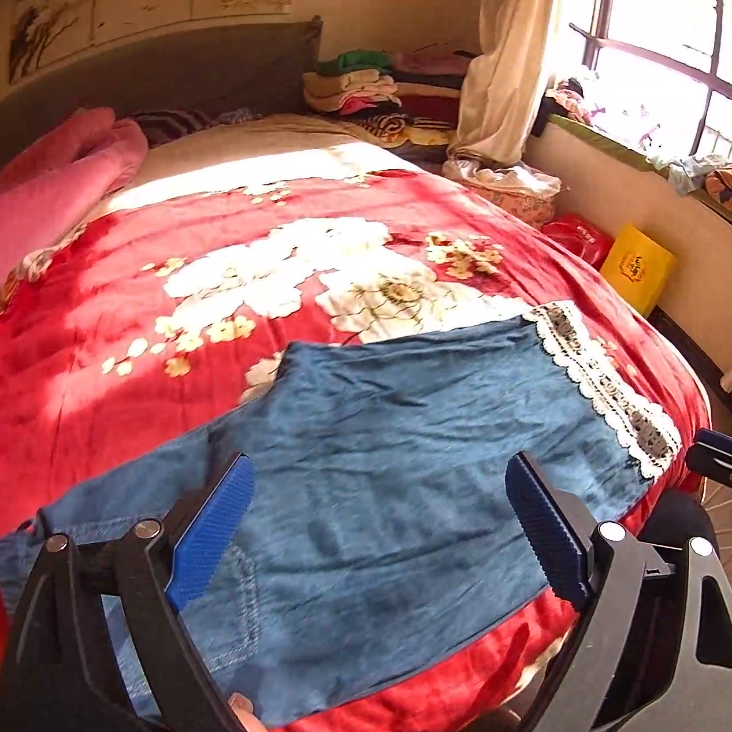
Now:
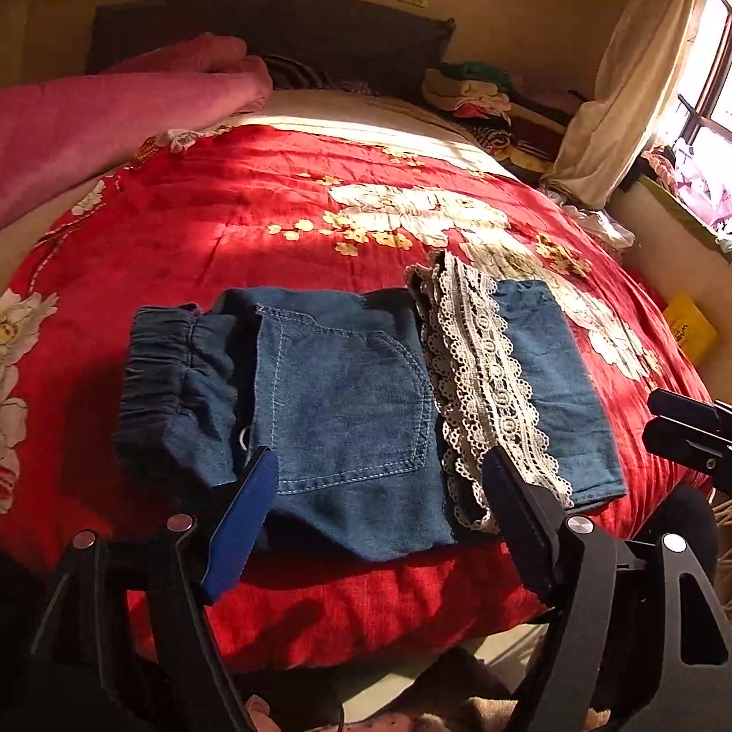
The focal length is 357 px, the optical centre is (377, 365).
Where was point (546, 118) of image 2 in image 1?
[437, 86]
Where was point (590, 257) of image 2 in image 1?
[501, 238]
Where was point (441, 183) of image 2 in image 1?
[308, 211]
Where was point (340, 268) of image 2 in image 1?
[170, 399]
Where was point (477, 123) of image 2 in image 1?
[366, 114]
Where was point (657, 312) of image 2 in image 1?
[596, 278]
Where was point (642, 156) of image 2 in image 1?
[547, 96]
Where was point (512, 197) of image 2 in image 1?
[398, 195]
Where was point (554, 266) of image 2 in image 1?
[452, 272]
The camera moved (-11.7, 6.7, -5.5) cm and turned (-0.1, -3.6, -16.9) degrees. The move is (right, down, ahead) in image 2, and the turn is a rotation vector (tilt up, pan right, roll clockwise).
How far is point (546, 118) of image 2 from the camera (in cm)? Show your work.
In image 1: (437, 86)
Lens distortion: too large to triangulate
Estimated depth ≈ 142.7 cm
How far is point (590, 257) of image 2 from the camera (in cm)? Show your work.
In image 1: (501, 238)
Lens distortion: too large to triangulate
Estimated depth ≈ 53.2 cm
